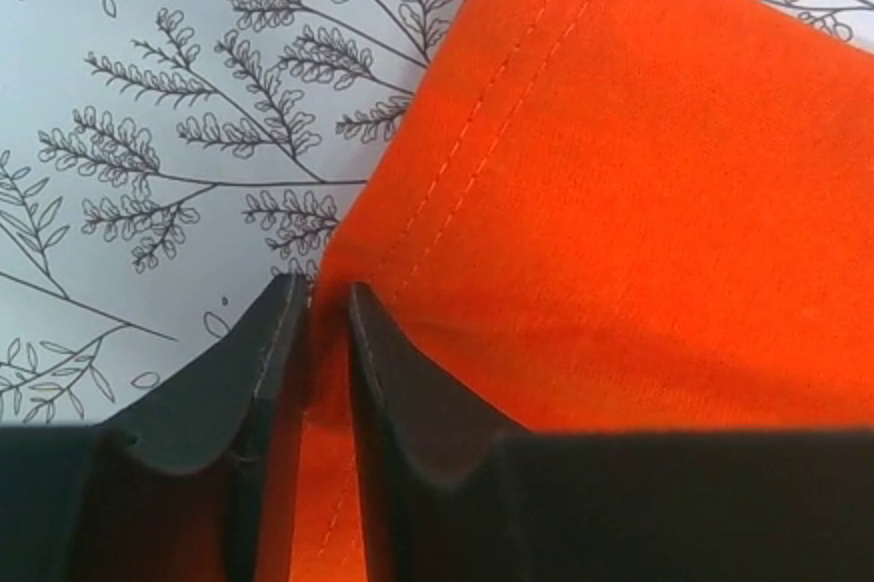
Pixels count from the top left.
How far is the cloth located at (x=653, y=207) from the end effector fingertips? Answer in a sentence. Distance from the claw tips to the cloth is estimated at 6.3 centimetres.
